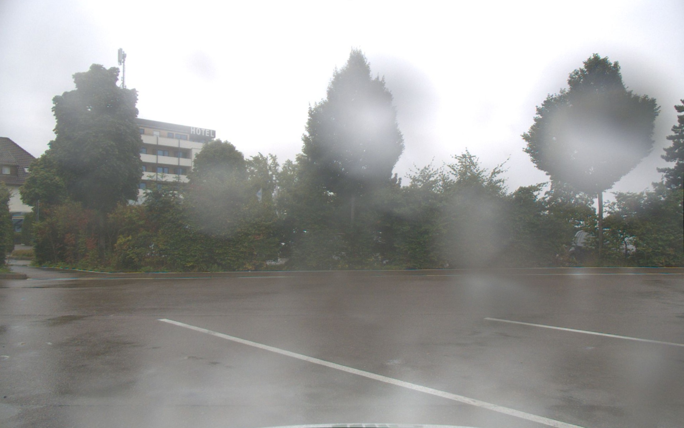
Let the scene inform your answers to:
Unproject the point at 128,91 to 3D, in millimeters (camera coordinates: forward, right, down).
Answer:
(21677, -8260, -4285)

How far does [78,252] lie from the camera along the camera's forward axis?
20.5 m

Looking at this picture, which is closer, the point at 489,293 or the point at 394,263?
the point at 489,293

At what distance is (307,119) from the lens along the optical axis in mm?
17472

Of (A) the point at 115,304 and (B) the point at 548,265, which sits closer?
(A) the point at 115,304

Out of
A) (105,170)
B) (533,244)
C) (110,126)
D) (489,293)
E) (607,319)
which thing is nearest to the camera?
(607,319)

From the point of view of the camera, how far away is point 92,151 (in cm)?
1982

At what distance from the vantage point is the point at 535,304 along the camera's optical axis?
10054mm

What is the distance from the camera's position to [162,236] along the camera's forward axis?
57.1 ft

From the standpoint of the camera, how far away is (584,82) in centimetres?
1856

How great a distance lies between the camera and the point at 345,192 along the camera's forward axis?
18064mm

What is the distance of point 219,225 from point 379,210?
4.96m

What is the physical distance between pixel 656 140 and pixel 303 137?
35.5 ft

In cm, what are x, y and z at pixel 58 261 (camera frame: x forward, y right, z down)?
(2283, -1148, 194)

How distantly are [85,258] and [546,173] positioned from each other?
1543 cm

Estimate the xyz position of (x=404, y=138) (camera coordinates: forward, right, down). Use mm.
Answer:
(18170, 1811, -2180)

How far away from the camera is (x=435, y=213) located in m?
17.6

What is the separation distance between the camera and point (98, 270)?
18.3m

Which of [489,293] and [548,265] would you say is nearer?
[489,293]

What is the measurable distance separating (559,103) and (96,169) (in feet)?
51.3

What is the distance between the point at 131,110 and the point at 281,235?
8130 millimetres

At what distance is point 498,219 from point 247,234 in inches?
300

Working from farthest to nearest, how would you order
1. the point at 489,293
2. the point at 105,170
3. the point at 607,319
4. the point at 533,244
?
the point at 105,170, the point at 533,244, the point at 489,293, the point at 607,319
